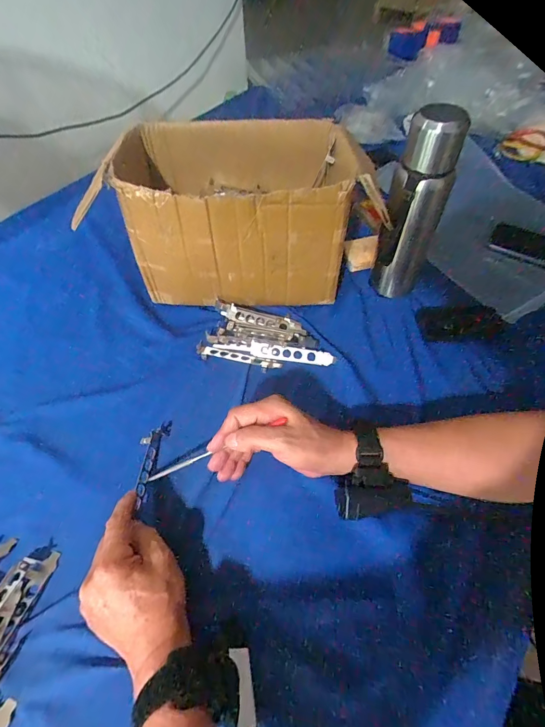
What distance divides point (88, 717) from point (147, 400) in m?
0.302

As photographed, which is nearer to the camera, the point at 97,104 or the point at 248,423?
the point at 248,423

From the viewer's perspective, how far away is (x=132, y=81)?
0.991 meters

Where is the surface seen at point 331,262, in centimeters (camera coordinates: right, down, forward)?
(8.1, -13.9, 50.0)

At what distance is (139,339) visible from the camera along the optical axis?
0.532m

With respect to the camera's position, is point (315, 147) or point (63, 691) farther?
point (315, 147)

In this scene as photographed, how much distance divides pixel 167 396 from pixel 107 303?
0.208 metres

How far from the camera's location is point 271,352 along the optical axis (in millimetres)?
514

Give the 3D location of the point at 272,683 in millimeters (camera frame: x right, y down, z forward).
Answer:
(0, 280, 318)

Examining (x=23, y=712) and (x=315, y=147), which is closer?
(x=23, y=712)

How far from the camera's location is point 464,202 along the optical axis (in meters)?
0.711

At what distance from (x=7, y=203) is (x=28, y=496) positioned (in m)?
0.897

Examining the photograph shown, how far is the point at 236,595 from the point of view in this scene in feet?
1.167

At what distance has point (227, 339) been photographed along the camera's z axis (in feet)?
1.732

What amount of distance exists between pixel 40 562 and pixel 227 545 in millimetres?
189

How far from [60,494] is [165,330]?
0.252 m

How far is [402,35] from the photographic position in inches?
40.77

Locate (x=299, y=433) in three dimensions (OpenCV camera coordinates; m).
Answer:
(0.026, 0.068, 0.354)

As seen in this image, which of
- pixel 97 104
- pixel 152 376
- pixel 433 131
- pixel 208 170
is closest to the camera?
pixel 433 131

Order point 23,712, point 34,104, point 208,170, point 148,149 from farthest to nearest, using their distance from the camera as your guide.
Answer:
point 34,104
point 208,170
point 148,149
point 23,712

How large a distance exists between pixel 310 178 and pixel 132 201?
318 mm

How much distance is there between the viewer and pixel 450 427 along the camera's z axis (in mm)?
383

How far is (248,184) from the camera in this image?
0.645 meters
